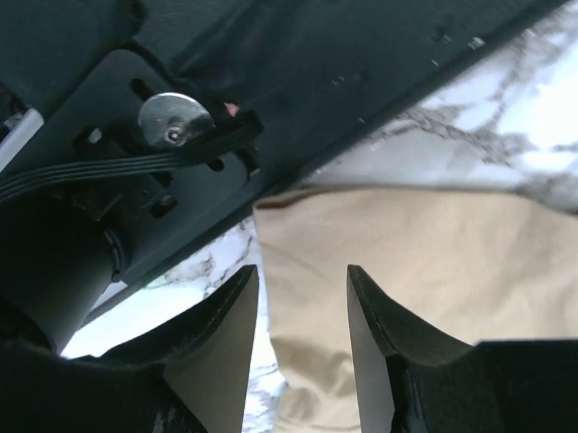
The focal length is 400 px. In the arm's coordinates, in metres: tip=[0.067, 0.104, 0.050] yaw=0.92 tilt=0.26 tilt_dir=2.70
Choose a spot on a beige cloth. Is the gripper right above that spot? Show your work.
Beige cloth: at (486, 264)
Going straight down, the gripper lands at: (308, 214)
Error right in the picture: about 0.087 m
Error up in the picture: about -0.028 m
Picture right, in the arm's axes = (cos(yaw), sin(yaw)) = (cos(0.92), sin(0.92)) = (0.606, 0.796)
Picture up, in the arm's axes = (-sin(yaw), cos(yaw)) = (-0.796, 0.606)
Move = error right * picture right + error up * picture up = 0.087 * (0.606, 0.796) + (-0.028) * (-0.796, 0.606) = (0.075, 0.052) m
New position = tip + move = (0.067, 0.104) + (0.075, 0.052) = (0.142, 0.156) m
Distance to move = sqrt(0.075^2 + 0.052^2) = 0.091 m
Lined up (within 0.02 m)? 0.091 >= 0.02, so no
